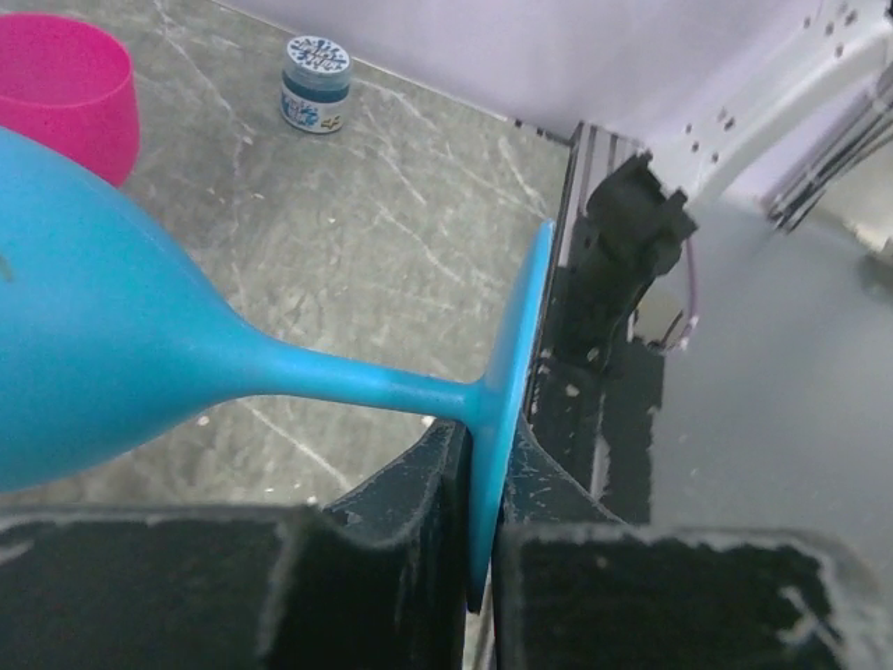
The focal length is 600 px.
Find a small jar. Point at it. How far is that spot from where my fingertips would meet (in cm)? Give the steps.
Where the fingertips would meet: at (487, 409), depth ≈ 14.9 cm
Small jar: at (318, 66), depth ≈ 56.5 cm
Ahead = object depth - fingertip depth = 56.5 - 14.9 = 41.6 cm
Right of the fingertips ≈ -17.6 cm
Down from the fingertips ≈ -27.5 cm
Distance = √(ahead² + right² + down²) = √(41.6² + (-17.6)² + (-27.5)²) = 52.9 cm
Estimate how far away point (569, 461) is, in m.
0.490
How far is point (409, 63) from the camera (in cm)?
75.1
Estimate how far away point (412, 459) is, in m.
0.102
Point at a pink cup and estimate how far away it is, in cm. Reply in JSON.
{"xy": [50, 69], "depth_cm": 37.2}
